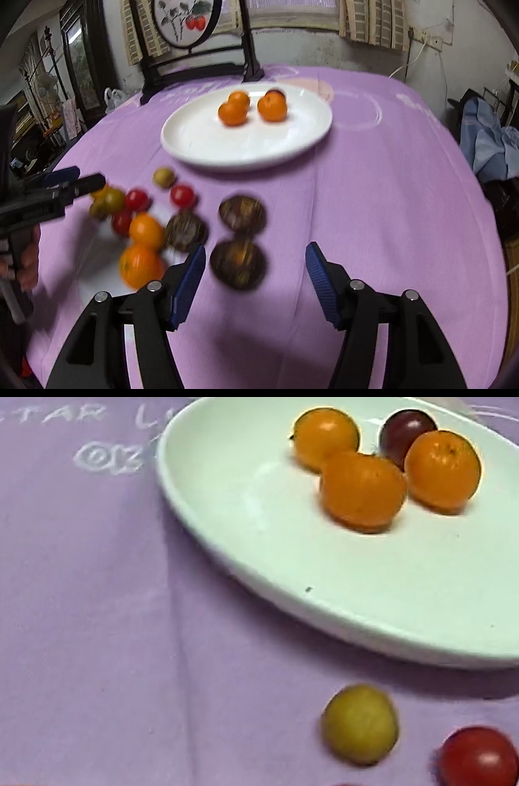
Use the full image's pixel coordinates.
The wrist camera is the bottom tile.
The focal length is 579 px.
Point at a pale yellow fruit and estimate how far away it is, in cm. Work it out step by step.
Position in the image: (360, 725)
Edge pixels: (332, 754), (389, 698)
Apparent span = sqrt((389 - 332)^2 + (754 - 698)^2) = 80 px
Actual span: about 2.7 cm
Distance = focal length * actual span / apparent span = 579 * 2.7 / 80 = 19.5 cm
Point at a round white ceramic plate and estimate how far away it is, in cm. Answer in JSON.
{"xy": [417, 602], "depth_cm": 25.1}
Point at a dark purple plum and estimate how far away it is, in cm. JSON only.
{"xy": [407, 430], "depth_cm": 31.6}
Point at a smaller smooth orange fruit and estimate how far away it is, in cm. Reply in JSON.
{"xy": [327, 439], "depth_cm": 30.2}
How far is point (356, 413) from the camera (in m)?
0.357
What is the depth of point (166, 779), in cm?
18.8
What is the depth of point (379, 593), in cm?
25.2
